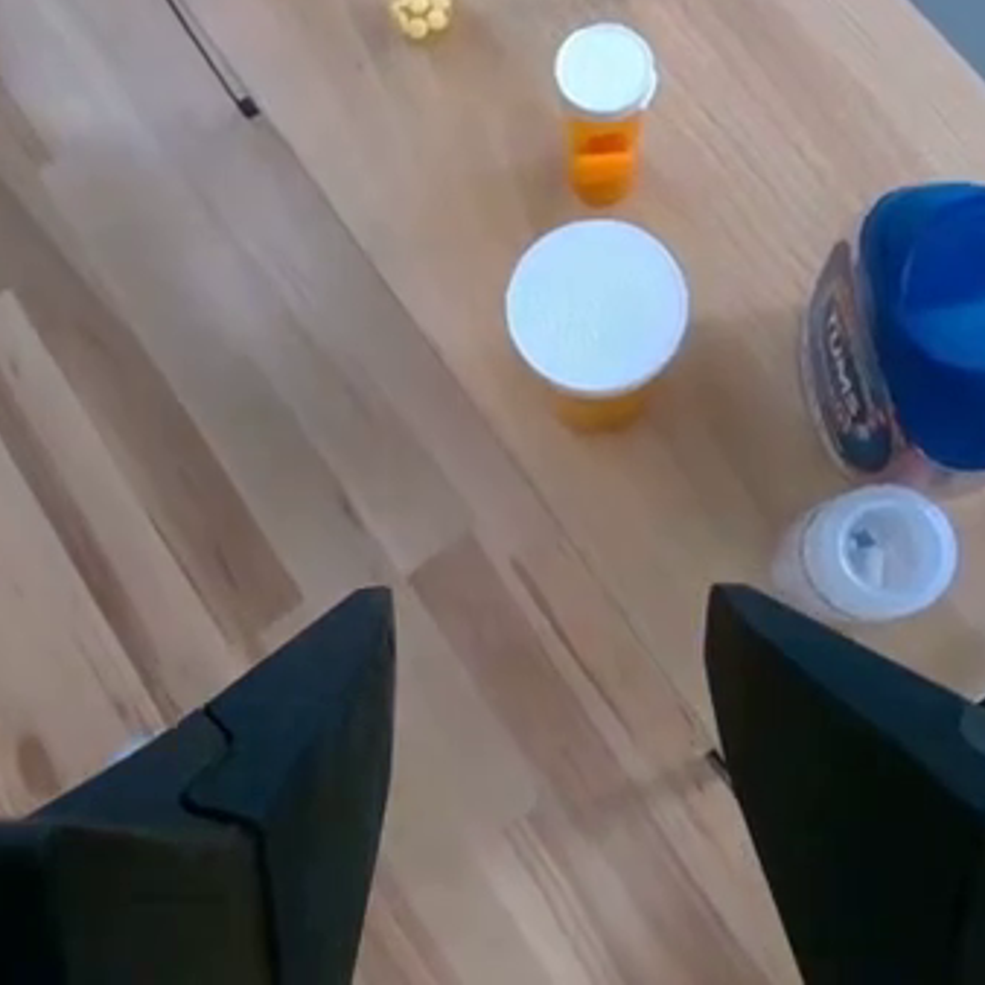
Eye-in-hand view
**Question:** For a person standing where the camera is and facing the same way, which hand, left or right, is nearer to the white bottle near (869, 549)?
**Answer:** right

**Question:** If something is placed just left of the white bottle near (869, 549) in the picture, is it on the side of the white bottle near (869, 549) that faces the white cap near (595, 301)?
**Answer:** yes

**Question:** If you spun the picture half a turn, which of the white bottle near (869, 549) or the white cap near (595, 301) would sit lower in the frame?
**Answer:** the white cap

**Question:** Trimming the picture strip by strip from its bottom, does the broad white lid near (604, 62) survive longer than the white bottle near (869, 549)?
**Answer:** yes

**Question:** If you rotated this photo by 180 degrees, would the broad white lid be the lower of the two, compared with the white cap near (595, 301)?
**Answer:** yes

